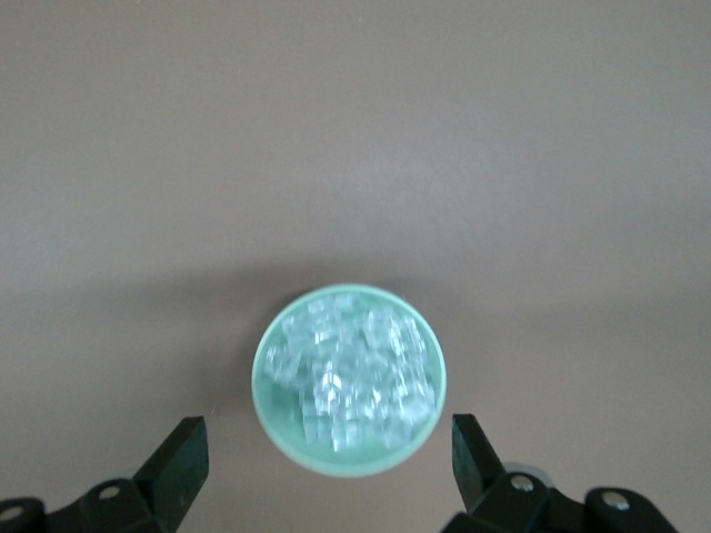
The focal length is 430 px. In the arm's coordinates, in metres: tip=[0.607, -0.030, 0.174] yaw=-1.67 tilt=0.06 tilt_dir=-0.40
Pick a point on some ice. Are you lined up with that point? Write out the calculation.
Ice: pixel (352, 374)
Spot straight below the gripper: (337, 339)
Gap right in the image ≈ 0.011 m
Gap up in the image ≈ -0.027 m
Image right, in the arm's axes = (cos(yaw), sin(yaw)) = (cos(-1.67), sin(-1.67)) = (-0.099, -0.995)
Image up, in the arm's axes = (-sin(yaw), cos(yaw)) = (0.995, -0.099)
Move = gap right · image right + gap up · image up = 0.011 · (-0.099, -0.995) + (-0.027) · (0.995, -0.099) = (-0.028, -0.008) m
New position = tip + move = (0.607, -0.030) + (-0.028, -0.008) = (0.579, -0.038) m
Distance to move = √((-0.028)² + (-0.008)²) = 0.029 m
Lined up (within 0.02 m)? 0.029 ≥ 0.02, so no
